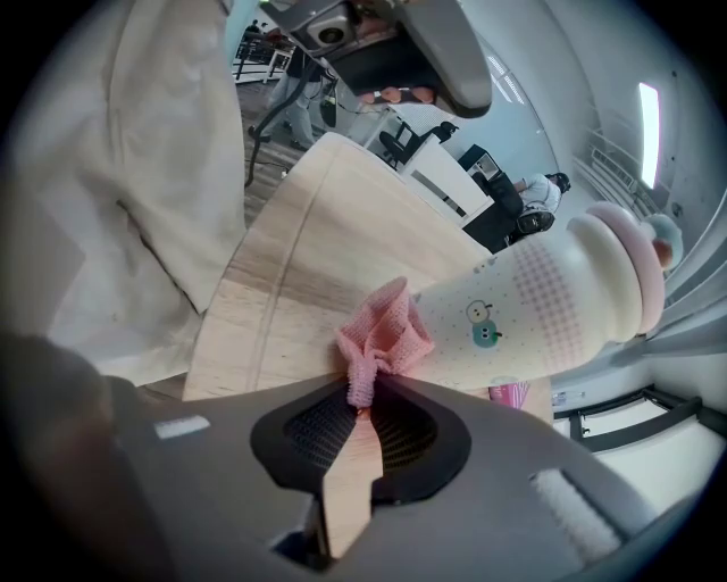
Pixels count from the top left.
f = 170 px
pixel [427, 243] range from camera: 10.3 inches
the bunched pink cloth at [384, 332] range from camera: 4.4 inches
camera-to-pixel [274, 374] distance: 3.4 inches
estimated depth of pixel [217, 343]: 3.0 inches
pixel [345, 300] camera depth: 5.3 inches
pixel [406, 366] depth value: 4.1 inches
